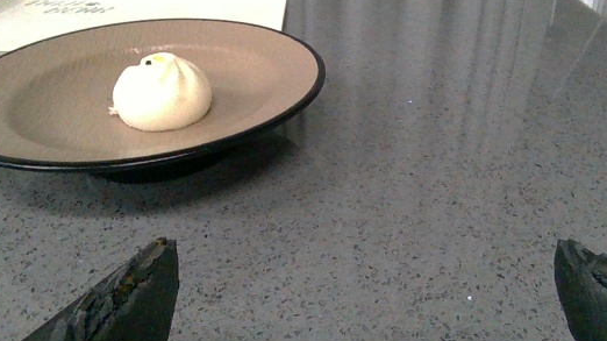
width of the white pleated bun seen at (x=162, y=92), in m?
0.057
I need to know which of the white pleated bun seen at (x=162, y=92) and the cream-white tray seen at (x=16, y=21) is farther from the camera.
cream-white tray
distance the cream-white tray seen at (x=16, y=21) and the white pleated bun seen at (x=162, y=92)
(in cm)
42.0
